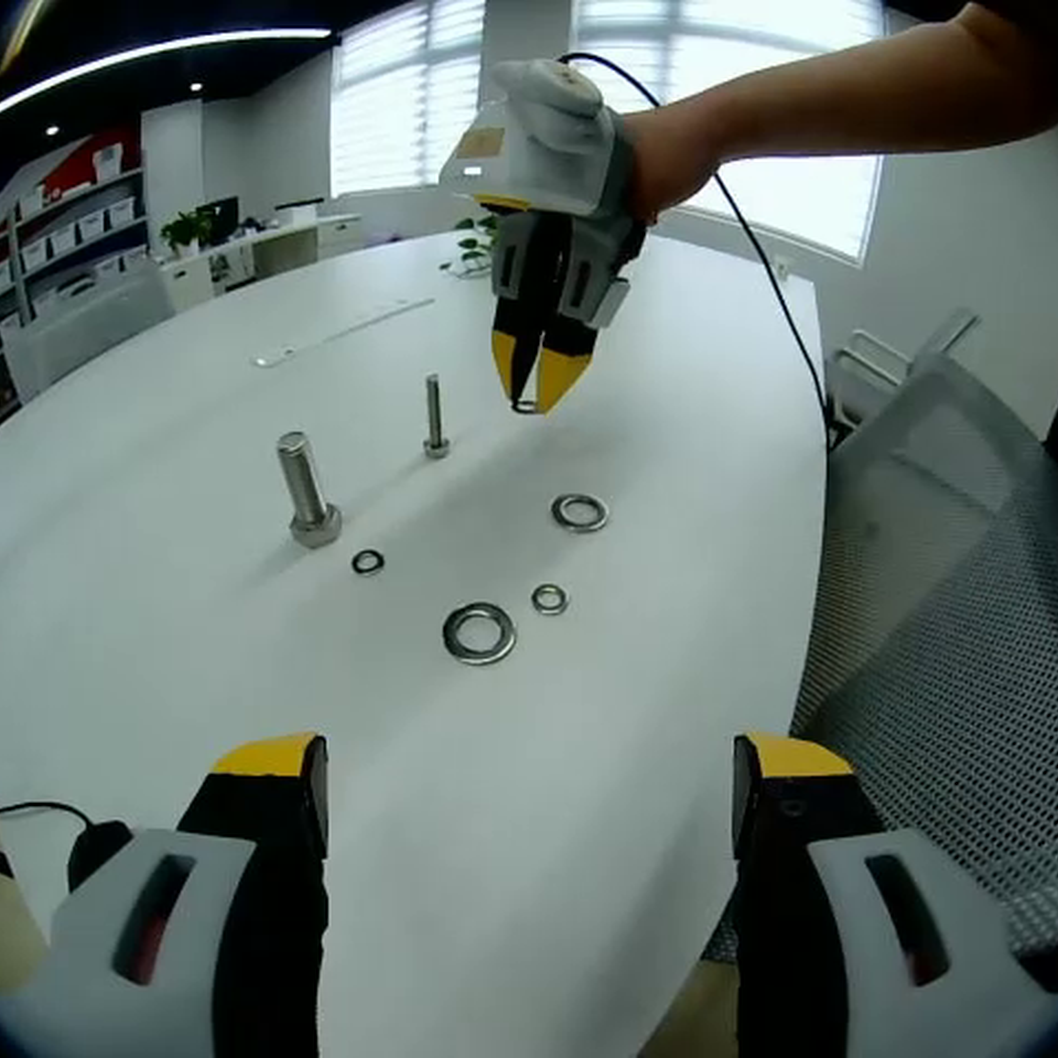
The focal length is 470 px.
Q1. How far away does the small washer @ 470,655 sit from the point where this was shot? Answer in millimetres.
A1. 216 mm

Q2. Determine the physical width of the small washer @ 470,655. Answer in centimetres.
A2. 3.5 cm

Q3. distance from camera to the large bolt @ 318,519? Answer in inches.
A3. 10.2 in

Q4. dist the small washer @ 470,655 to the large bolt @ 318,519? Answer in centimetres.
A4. 12.4 cm

